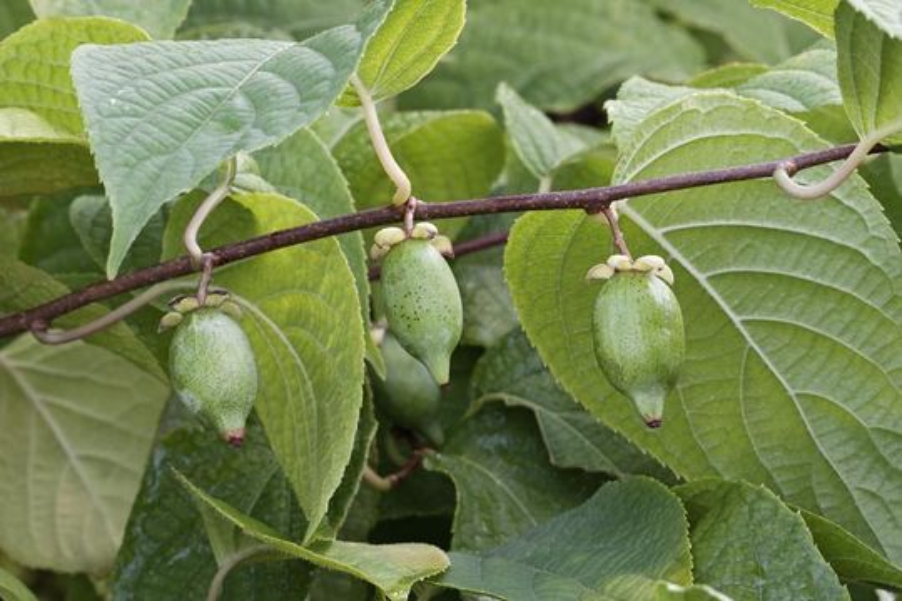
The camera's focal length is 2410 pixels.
Question: What's the physical length of the hanging fruit seen at (638, 331)?
Answer: Approximately 28 millimetres.

Question: In this image, is the hanging fruit seen at (638, 331) narrower than 35 millimetres? Return a boolean.
Answer: True

Question: How wide is the pale green stem seen at (109, 316), so I know how far to open the claw?
Answer: Approximately 2 millimetres.

